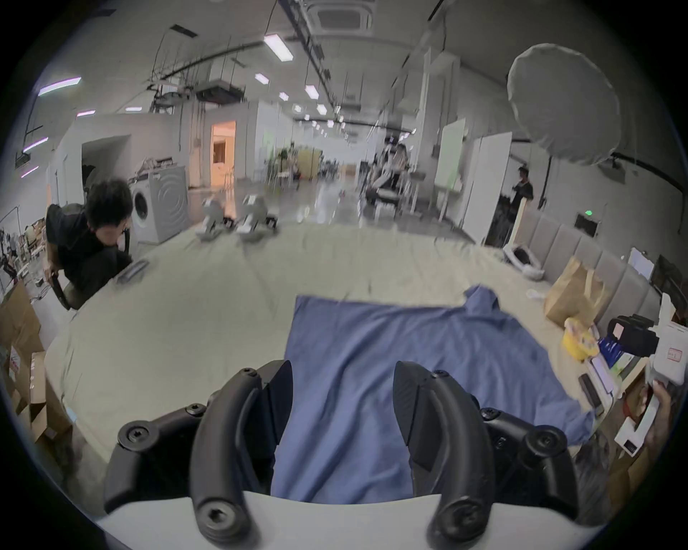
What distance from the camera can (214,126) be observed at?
187.31 inches

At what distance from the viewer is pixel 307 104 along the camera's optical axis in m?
5.42

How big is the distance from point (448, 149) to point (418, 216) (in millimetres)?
1675

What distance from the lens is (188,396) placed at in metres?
0.23

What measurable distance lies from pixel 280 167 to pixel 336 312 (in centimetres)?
629.2

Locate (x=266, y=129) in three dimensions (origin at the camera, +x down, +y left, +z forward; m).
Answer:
(-4.972, 2.621, 5.384)

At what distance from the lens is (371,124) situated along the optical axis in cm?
579.8

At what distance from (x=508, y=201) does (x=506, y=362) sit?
4.05 meters

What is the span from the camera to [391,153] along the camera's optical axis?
350.6 centimetres

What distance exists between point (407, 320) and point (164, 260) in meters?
0.84

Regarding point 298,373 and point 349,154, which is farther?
point 349,154

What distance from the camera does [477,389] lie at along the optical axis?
301 millimetres

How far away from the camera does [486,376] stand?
32.6 cm

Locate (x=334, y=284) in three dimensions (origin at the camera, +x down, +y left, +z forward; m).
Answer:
(0.024, 0.025, 0.564)

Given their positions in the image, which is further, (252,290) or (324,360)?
(252,290)

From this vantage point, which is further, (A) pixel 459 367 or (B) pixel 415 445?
(A) pixel 459 367

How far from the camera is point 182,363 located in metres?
0.28

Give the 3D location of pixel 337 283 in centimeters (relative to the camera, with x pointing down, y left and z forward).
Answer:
(2.1, 1.7, 57.0)

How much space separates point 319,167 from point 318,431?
719.7 centimetres

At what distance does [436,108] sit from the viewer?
4127 mm

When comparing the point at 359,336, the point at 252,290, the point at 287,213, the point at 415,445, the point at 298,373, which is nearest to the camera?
the point at 415,445

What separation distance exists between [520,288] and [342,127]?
7324 millimetres

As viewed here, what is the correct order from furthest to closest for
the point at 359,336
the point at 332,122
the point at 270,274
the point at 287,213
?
the point at 332,122
the point at 287,213
the point at 270,274
the point at 359,336
